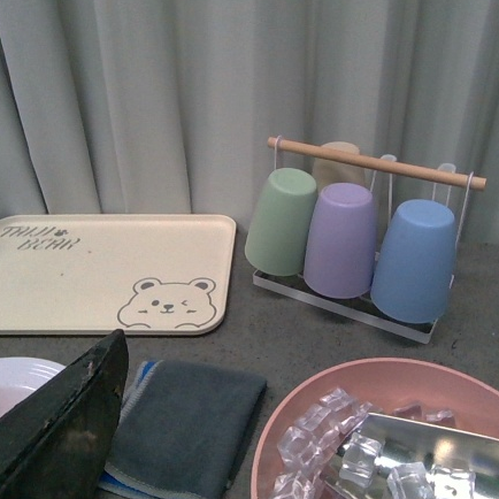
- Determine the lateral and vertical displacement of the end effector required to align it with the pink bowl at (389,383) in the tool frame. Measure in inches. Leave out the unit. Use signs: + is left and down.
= -3.3, +7.9
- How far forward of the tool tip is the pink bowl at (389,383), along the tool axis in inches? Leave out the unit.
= 6.8
